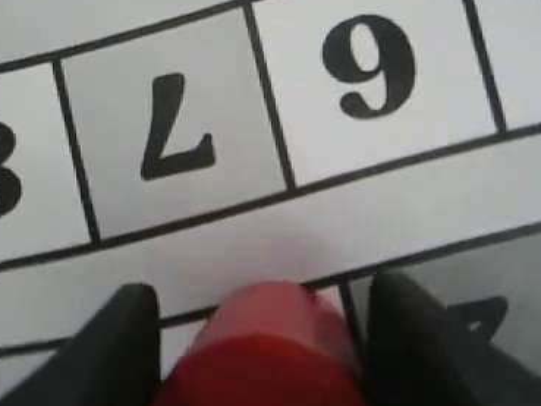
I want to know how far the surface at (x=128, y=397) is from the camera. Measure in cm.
10 centimeters
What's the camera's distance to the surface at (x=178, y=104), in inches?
7 inches
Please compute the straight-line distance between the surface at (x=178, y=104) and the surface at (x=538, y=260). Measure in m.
0.09 meters
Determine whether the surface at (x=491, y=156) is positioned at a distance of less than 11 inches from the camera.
yes
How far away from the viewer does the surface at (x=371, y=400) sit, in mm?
114 millimeters
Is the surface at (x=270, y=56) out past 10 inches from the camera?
no
